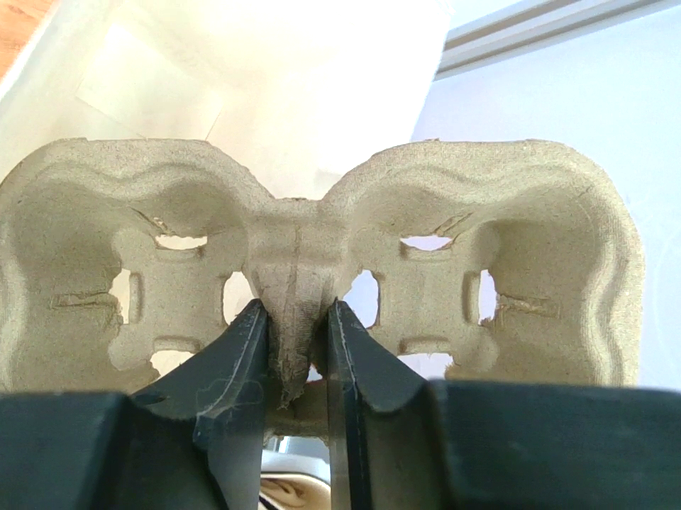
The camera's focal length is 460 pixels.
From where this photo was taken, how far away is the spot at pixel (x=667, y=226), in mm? 311 millimeters.
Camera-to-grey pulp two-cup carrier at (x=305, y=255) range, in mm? 130 millimeters.
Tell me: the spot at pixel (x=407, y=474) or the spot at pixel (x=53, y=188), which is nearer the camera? The spot at pixel (x=407, y=474).
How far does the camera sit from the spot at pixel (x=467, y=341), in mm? 184 millimeters.
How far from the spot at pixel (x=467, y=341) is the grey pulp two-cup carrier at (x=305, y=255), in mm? 87 millimeters.
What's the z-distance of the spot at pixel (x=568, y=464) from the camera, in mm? 32 millimeters.
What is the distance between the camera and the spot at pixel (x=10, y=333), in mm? 141 millimeters.
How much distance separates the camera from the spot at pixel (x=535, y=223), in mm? 166 millimeters.
